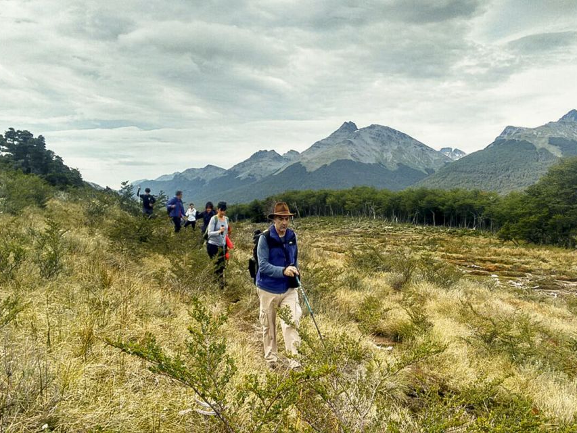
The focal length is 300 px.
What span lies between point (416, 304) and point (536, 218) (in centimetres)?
4341

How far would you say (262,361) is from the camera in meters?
3.99

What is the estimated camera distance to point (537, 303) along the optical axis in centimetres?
1152

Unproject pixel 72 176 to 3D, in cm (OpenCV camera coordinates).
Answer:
(-2575, -476, 3616)

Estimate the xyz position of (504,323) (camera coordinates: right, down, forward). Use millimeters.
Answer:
(3901, 1925, 5509)

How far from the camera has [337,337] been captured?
15.1 ft

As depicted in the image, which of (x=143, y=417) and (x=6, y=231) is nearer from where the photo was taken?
(x=143, y=417)

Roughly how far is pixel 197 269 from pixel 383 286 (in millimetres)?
5606

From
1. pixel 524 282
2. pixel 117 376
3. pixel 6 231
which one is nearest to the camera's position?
pixel 117 376

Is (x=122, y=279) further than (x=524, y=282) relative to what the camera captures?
No

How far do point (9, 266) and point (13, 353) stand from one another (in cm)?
278

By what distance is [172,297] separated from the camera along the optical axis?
5125mm

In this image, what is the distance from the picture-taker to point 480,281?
15431 millimetres

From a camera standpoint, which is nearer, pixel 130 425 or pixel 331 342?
pixel 130 425

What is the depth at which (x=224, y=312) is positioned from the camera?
5.11m

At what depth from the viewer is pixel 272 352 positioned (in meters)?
4.11

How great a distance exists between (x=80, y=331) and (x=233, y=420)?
1.93m

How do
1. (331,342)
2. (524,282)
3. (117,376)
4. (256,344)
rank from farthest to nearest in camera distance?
(524,282) → (256,344) → (331,342) → (117,376)

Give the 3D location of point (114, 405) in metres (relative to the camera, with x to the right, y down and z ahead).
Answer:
(-1.31, 1.43, 2.29)

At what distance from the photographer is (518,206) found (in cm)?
5265

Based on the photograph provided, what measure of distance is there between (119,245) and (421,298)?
316 inches

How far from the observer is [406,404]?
11.5 feet

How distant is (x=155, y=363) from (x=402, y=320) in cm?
467
